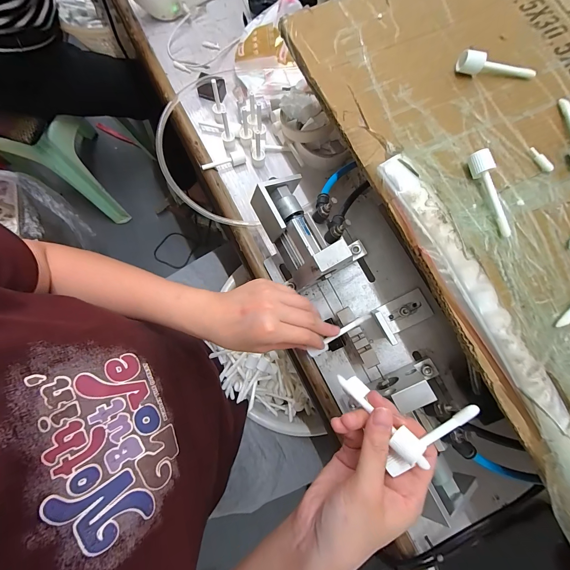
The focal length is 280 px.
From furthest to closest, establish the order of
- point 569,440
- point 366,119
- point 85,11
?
1. point 85,11
2. point 366,119
3. point 569,440

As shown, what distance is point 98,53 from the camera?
690 millimetres

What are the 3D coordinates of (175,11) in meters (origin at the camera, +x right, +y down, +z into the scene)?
(-0.180, -0.449, 0.454)

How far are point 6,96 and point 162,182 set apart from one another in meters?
0.539

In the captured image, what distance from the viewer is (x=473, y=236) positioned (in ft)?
0.830

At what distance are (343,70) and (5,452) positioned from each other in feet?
1.338

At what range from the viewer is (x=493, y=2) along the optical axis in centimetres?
31.8

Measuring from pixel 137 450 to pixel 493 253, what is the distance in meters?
0.336

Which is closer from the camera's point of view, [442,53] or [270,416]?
[442,53]

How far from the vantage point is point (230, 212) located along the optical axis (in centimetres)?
38.7

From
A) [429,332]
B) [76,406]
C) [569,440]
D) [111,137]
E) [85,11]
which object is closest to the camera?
[76,406]

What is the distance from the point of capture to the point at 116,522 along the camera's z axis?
169 millimetres

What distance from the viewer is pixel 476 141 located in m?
0.278

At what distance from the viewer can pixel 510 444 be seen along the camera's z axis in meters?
0.265

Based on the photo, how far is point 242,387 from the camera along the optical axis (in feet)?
1.547

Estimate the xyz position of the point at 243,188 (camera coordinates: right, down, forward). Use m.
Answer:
(-0.061, -0.143, 0.410)

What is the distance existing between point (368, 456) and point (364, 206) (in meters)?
0.279

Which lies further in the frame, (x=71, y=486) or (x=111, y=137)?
(x=111, y=137)

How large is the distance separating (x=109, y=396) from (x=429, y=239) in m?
0.284

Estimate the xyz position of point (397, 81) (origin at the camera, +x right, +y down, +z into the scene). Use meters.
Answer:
(0.119, -0.214, 0.291)

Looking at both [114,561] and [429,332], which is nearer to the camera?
[114,561]

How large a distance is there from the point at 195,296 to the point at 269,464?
33.7 centimetres

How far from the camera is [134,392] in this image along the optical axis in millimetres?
221
